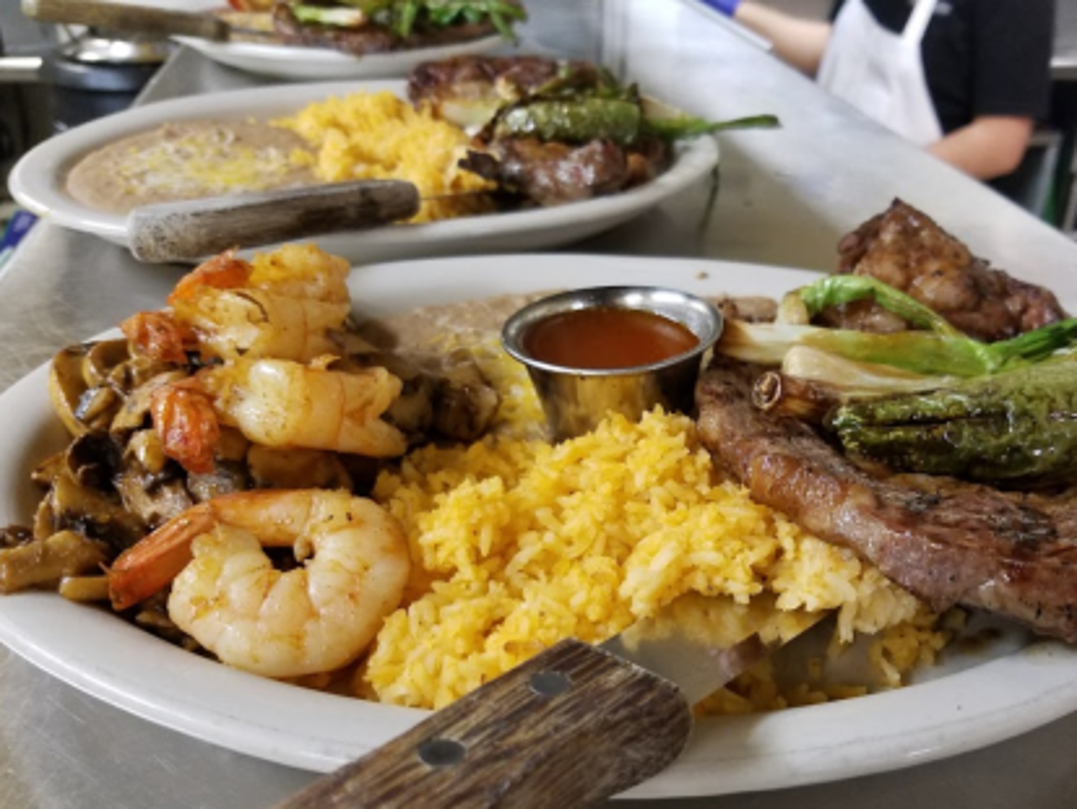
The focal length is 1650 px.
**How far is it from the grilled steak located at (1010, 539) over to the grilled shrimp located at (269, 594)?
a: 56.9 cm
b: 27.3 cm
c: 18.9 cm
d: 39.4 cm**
c

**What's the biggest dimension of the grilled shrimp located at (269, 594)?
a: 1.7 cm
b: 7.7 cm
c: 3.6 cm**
b

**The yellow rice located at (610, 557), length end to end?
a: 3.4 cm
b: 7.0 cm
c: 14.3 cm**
c

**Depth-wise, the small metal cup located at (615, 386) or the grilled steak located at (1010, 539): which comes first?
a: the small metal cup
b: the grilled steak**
b

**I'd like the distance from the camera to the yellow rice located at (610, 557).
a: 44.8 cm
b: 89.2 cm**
a

